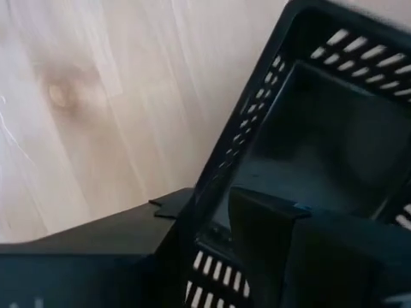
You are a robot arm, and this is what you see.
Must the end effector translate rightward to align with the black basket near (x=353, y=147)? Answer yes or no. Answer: Yes.
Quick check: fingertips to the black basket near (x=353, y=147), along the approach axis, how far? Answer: 42 mm in the pointing direction.
